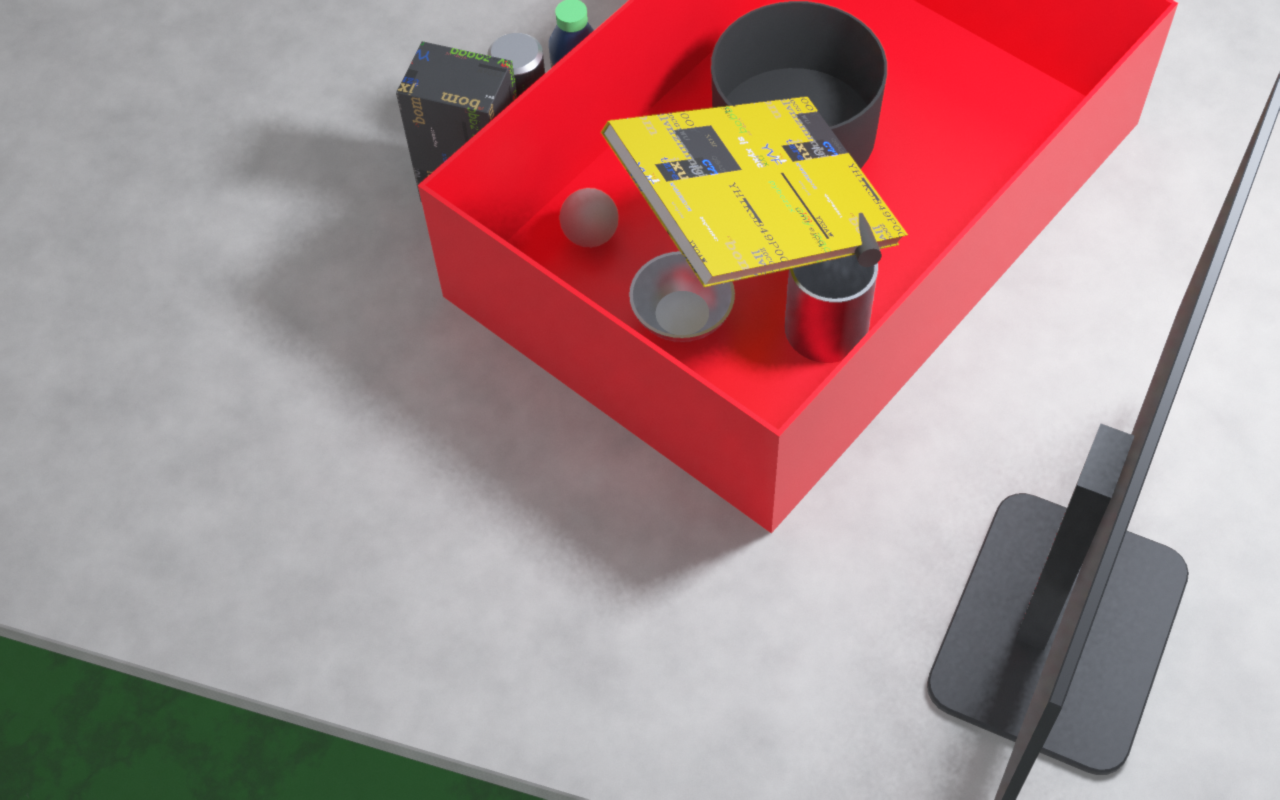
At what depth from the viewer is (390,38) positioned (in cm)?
180.4

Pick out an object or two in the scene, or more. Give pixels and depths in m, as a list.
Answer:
- monitor (1138, 593): 1.433 m
- bowl (678, 300): 1.608 m

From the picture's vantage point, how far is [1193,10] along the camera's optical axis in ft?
5.874

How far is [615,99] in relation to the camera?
5.475 ft

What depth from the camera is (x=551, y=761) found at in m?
1.382

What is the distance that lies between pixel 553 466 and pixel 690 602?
0.182 m

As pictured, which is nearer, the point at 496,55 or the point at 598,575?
the point at 598,575

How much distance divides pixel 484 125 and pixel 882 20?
0.490 m

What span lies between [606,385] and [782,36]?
0.446 metres

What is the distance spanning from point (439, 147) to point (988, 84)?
1.878ft

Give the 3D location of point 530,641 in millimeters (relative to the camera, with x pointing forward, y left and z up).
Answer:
(1438, 93, -205)

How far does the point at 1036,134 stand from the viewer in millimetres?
1705

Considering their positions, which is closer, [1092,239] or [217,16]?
[1092,239]

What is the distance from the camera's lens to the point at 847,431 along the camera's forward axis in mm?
1493

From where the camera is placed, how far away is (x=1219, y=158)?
1.686m

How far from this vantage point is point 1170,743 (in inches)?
54.12

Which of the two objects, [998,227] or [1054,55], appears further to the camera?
[1054,55]

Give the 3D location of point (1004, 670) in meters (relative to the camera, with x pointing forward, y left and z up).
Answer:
(1.401, -0.302, -0.224)
